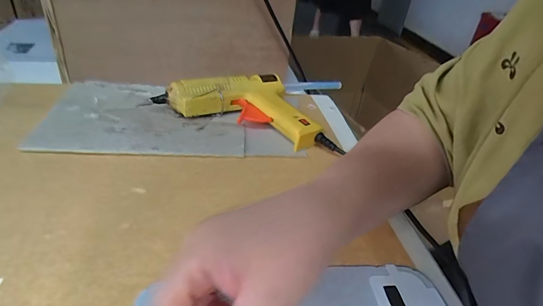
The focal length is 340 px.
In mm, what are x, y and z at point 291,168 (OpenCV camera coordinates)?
(23, 18, 385)

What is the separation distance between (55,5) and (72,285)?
462mm

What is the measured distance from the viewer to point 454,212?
0.826 feet

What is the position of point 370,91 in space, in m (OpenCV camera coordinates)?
(0.510, -0.315, 1.763)

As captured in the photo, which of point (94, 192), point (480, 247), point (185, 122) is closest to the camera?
point (480, 247)

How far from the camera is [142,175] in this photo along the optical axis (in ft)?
1.145

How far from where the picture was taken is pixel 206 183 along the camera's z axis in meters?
0.350

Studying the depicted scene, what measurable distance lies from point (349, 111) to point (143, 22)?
1.305 meters

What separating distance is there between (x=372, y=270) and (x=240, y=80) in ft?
1.028

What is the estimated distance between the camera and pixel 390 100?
6.282ft

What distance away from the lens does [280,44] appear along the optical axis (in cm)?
67.9

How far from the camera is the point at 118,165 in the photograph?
0.359 metres

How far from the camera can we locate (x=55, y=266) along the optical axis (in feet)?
0.834

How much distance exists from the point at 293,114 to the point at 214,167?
130 mm

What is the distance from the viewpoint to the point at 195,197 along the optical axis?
33.1cm

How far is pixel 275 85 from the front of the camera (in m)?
0.494

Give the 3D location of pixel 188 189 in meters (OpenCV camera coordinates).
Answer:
(-0.083, 0.037, 0.341)

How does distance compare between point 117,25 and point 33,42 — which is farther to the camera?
point 33,42

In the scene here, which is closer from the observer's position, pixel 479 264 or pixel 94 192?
pixel 479 264

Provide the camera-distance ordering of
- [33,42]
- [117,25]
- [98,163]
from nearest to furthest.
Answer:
[98,163] → [117,25] → [33,42]

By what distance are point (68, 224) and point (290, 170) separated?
218mm

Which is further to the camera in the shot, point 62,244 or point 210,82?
point 210,82

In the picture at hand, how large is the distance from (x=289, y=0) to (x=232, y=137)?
380mm
